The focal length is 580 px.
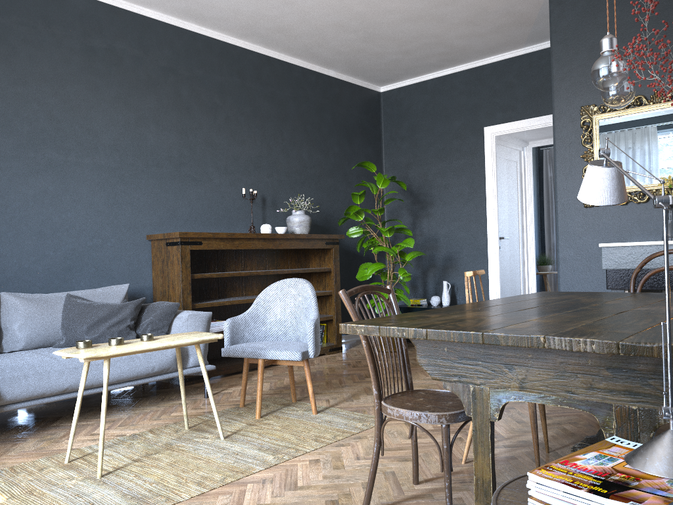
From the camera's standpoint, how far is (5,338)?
362cm

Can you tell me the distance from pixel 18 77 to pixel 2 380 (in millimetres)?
2151

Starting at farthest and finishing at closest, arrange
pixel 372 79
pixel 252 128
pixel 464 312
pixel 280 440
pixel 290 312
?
pixel 372 79
pixel 252 128
pixel 290 312
pixel 280 440
pixel 464 312

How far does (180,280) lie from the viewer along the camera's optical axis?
14.5ft

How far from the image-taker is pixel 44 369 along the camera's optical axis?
3.20 metres

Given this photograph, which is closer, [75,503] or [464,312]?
[464,312]

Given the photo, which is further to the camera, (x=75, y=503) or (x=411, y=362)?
(x=411, y=362)

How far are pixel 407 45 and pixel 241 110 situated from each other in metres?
1.75

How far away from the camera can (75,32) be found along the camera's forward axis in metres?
4.29

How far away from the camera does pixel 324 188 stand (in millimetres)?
6293

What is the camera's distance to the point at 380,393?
2151 mm

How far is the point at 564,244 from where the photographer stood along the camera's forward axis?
4.57 m

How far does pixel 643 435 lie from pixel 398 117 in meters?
5.95

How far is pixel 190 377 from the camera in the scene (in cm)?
446

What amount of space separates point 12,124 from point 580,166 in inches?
162

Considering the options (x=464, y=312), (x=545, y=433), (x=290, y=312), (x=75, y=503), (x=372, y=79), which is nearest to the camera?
(x=464, y=312)

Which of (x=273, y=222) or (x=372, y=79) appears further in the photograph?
(x=372, y=79)

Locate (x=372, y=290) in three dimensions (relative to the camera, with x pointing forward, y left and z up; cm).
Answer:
(232, -14, -11)

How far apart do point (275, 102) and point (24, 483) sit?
420cm

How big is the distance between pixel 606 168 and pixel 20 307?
3470mm

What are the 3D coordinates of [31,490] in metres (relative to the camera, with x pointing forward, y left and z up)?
(2.42, 1.27, -0.95)

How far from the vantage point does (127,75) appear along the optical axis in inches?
181

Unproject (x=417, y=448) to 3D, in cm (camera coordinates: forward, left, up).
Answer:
(231, -32, -74)
